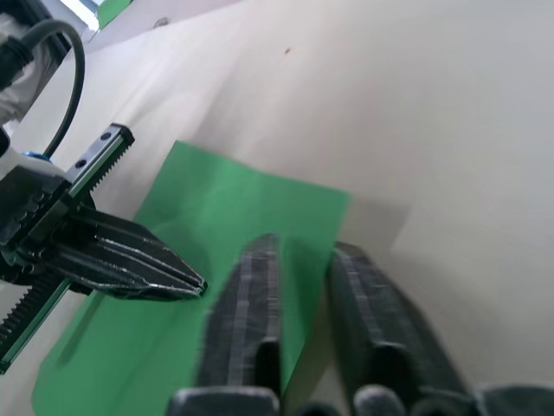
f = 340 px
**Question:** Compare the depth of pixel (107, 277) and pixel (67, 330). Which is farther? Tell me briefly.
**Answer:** Pixel (67, 330).

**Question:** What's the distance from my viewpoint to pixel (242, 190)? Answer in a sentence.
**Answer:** It's 5.9 inches away.

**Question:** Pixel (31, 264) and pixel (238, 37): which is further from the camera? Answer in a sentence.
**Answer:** It's pixel (238, 37).

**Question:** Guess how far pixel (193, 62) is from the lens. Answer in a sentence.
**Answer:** That's 10.0 inches.

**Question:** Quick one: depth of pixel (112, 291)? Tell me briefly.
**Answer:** 5.3 inches or so.

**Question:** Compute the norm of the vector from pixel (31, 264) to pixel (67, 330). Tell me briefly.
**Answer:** Around 2.2 inches, point to point.

